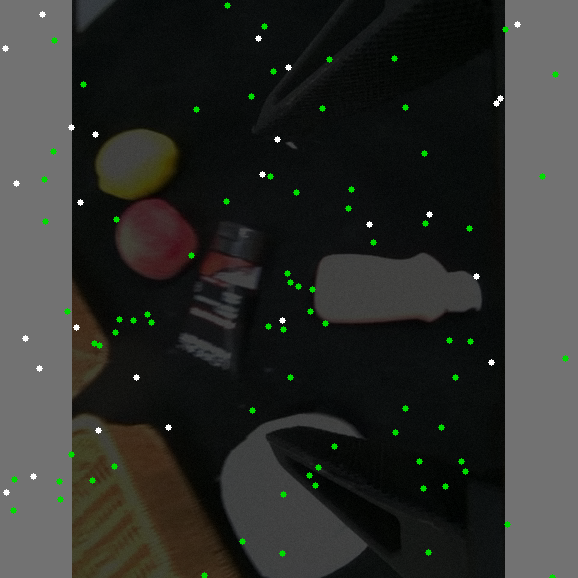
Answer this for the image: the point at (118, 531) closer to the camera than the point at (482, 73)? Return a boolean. True
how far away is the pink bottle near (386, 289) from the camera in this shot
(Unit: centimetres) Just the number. 28.1
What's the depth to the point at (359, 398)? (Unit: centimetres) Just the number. 28.4
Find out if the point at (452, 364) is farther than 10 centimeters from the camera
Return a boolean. True
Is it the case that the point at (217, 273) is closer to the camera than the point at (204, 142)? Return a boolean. True
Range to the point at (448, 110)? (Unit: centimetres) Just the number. 35.6
